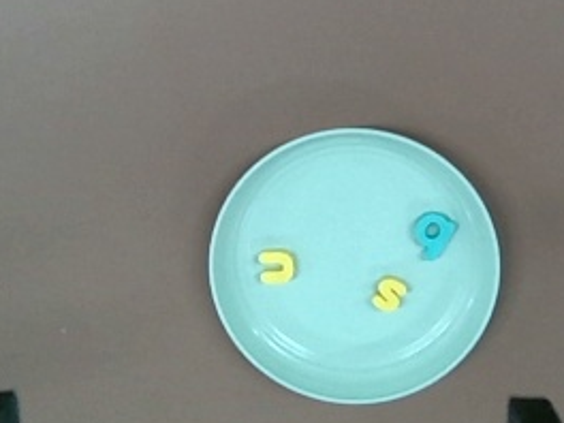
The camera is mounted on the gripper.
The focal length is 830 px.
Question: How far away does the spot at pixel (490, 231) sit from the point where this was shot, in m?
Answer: 0.551

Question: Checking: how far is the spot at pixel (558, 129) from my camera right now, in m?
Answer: 0.549

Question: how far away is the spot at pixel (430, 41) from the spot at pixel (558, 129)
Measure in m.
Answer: 0.106

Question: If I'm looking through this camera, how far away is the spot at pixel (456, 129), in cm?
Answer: 55.7

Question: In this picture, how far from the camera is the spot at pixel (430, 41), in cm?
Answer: 54.1

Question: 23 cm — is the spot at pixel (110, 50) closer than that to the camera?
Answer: no

